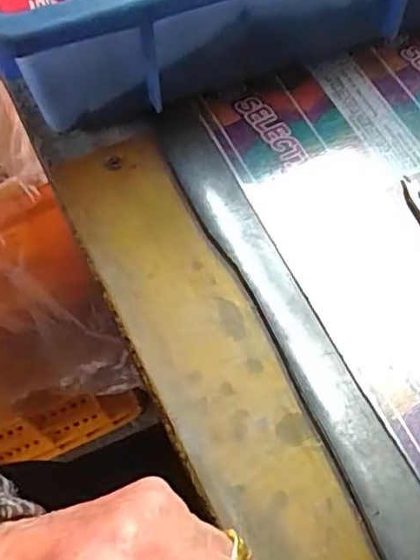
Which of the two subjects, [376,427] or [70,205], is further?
[70,205]

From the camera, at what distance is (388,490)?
0.215m

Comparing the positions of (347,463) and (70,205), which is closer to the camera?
(347,463)

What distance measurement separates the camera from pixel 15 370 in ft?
2.055

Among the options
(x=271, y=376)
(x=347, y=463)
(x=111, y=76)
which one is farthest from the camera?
(x=111, y=76)

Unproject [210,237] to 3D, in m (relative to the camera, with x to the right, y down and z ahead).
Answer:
(0.002, -0.020, 0.276)

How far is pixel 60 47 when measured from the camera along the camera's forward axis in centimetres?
24.7

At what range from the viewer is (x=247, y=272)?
10.49 inches

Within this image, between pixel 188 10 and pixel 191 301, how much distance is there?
129 millimetres

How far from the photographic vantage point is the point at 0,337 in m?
0.565

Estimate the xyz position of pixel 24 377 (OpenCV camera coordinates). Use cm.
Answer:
(-19.5, 10.6, 63.3)

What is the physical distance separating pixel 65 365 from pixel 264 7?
17.78 inches

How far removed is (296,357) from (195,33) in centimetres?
16.1

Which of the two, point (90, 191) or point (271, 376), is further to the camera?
point (90, 191)

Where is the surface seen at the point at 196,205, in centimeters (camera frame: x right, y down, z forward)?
(-0.5, -3.6, 28.3)

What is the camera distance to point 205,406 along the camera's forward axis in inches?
9.41

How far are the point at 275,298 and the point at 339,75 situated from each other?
0.506 feet

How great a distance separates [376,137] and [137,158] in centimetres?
13.0

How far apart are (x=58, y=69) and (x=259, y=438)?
18.3 centimetres

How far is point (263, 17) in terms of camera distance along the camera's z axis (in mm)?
285

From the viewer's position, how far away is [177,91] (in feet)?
1.033

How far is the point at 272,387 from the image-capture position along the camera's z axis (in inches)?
9.54

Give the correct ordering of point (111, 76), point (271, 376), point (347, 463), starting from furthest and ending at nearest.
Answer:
point (111, 76), point (271, 376), point (347, 463)
